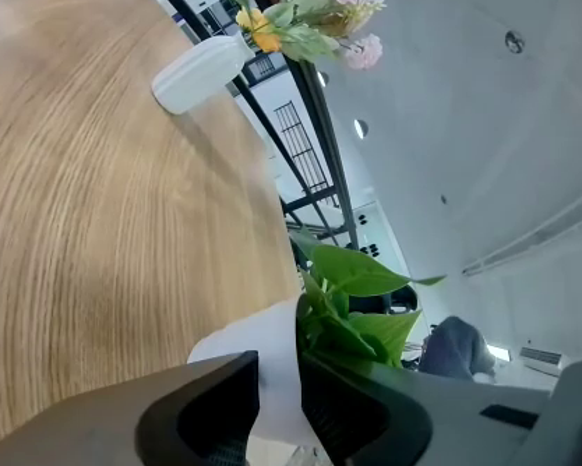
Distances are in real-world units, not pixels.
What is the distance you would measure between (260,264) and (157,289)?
0.676 ft

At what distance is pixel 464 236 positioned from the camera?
3.928 meters

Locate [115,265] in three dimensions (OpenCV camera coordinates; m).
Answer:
(-0.116, 0.020, 0.112)

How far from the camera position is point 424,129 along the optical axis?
379.6 centimetres

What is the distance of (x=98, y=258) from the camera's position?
101mm

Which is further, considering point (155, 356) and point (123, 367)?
point (155, 356)

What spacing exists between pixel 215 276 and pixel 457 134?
173.93 inches

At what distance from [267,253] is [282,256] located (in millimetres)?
85

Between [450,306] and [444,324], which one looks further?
[450,306]

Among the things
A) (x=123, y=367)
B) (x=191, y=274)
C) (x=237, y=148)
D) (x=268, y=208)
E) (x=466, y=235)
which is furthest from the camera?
(x=466, y=235)

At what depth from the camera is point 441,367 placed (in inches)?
4.84

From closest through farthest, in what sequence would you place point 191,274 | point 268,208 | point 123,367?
1. point 123,367
2. point 191,274
3. point 268,208

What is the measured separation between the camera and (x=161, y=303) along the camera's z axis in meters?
0.137

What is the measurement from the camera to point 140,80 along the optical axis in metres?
0.185

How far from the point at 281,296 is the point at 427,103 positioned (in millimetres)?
4690

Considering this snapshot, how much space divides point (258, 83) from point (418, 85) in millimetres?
5792

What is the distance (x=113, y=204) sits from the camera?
12.4cm

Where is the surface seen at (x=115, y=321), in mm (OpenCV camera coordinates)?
(-107, 53, 97)

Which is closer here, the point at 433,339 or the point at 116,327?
the point at 116,327

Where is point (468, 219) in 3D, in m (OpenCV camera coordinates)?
(3.559, -0.316, 3.616)

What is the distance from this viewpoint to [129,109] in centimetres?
16.2

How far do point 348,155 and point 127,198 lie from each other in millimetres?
6892

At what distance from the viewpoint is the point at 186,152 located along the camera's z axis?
24.0 centimetres
